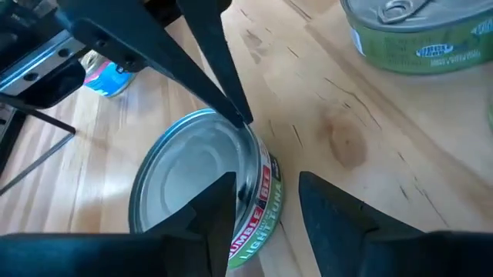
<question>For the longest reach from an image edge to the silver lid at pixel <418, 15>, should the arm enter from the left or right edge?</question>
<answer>Left</answer>
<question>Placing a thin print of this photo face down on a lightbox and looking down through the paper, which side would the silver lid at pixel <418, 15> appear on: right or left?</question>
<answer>Left</answer>
